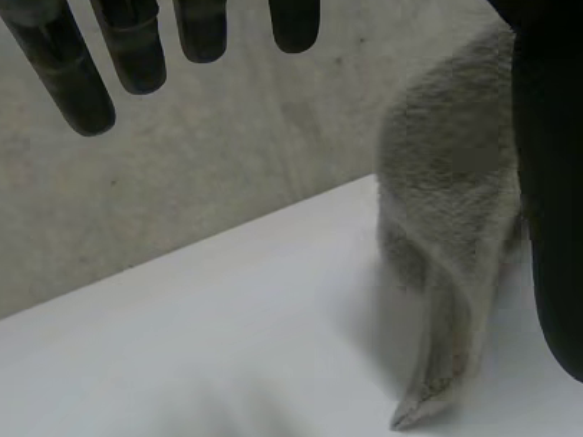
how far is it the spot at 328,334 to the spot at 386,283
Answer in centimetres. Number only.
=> 8.3
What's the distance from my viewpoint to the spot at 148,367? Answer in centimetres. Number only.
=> 47.8
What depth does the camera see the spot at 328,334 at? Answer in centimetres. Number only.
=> 46.8
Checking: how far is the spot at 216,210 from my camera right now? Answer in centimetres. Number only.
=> 70.3
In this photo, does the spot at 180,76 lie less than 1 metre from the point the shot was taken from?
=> yes
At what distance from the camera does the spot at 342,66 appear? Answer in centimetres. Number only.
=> 73.1
